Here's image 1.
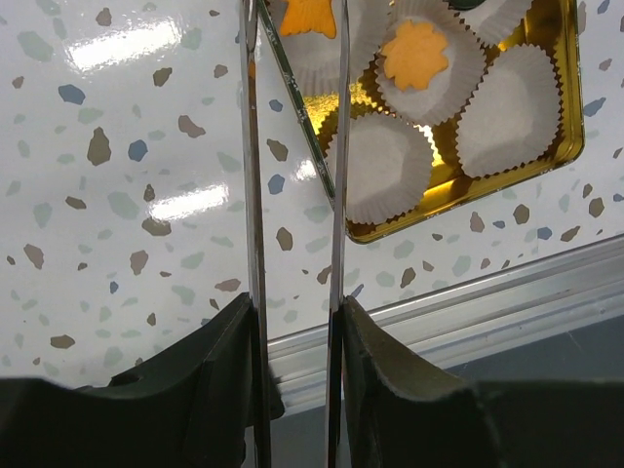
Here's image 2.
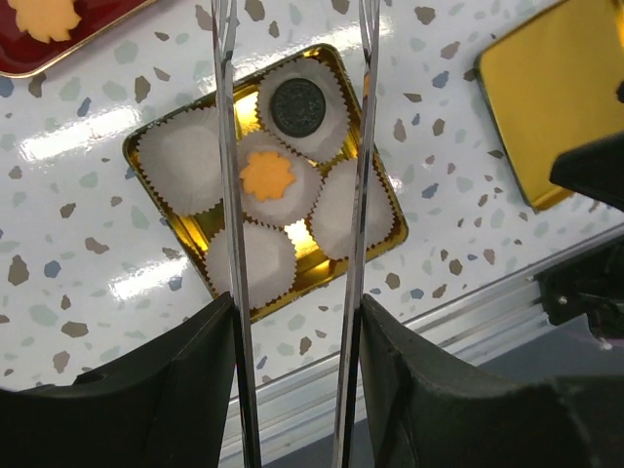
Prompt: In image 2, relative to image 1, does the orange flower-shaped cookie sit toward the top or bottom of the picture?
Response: Bottom.

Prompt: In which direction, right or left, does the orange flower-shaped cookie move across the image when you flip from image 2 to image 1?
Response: Right.

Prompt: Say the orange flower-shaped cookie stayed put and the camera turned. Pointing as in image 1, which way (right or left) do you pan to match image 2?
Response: Right.

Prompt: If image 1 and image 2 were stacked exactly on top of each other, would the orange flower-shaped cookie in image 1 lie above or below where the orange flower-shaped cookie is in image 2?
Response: Above.

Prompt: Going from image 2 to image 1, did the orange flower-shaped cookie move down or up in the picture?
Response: Up.

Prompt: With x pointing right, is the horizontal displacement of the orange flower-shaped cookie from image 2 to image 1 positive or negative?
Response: Positive.

